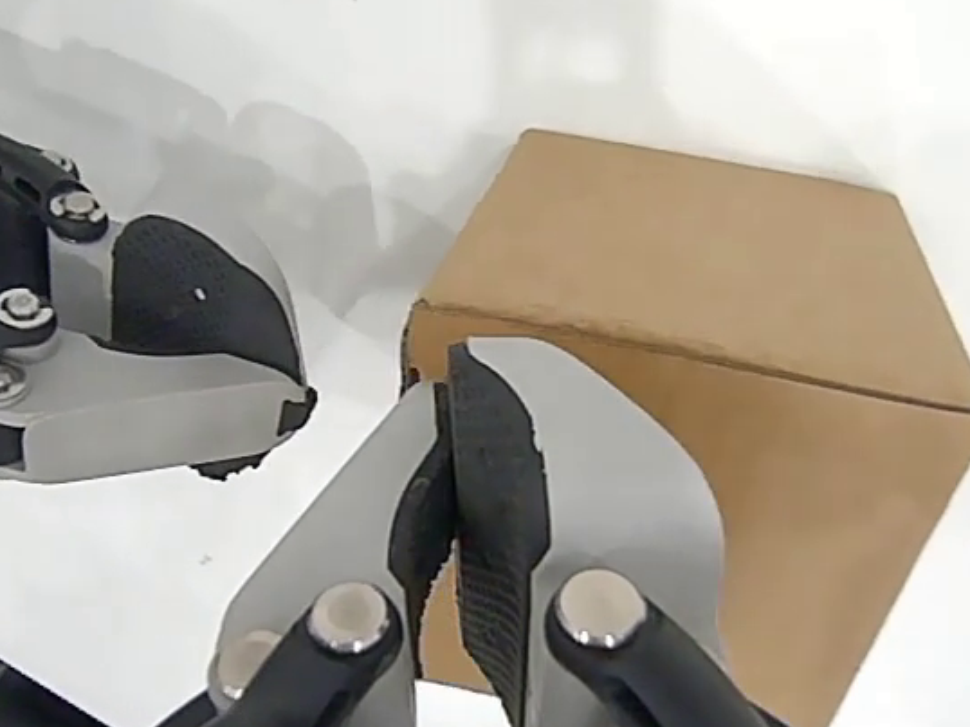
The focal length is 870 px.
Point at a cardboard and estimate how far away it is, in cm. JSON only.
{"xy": [779, 316], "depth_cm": 12.9}
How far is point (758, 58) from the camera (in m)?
0.172
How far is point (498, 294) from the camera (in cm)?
12.5
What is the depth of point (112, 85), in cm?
20.2
